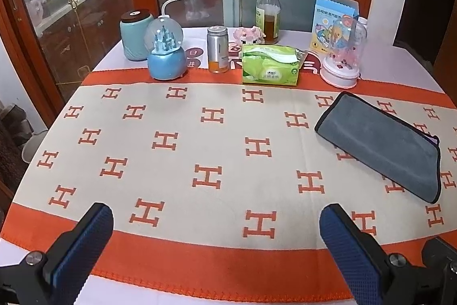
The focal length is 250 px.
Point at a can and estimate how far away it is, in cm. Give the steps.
Pixel: (217, 49)
Edges: (216, 25), (219, 73)
Size in pixels = √((219 − 216)² + (73 − 25)²) = 48 px
Actual size ≈ 12.0 cm
Distance = focal length × actual size / size in pixels = 250 × 12.0 / 48 = 62.5 cm
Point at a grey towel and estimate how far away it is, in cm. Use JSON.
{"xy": [382, 144], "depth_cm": 42.3}
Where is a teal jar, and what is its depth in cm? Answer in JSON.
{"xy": [134, 34], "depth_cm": 62.9}
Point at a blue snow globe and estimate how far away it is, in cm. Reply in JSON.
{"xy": [167, 55], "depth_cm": 56.7}
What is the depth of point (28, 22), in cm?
87.1
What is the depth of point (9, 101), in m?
1.180
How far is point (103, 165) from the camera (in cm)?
43.6
